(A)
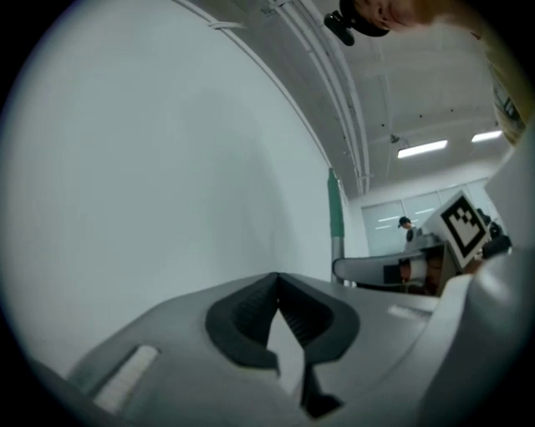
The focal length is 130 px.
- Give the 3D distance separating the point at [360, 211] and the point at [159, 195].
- approximately 146.4 inches
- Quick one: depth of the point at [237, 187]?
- approximately 9.2 inches
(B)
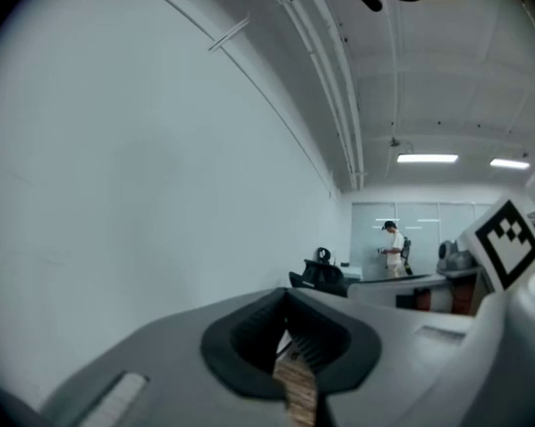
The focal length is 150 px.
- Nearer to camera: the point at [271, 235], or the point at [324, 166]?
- the point at [271, 235]
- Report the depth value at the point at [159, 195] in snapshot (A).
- approximately 5.0 inches
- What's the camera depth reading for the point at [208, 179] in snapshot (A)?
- approximately 7.4 inches
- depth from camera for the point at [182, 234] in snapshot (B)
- approximately 22.5 inches
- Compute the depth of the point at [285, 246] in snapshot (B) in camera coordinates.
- approximately 50.4 inches
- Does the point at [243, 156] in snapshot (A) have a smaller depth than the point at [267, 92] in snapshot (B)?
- yes
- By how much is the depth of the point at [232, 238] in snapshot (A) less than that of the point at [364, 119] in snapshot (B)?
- 79.2 inches
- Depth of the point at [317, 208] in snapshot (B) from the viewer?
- approximately 79.2 inches
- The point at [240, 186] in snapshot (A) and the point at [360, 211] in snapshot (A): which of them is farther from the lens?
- the point at [360, 211] in snapshot (A)
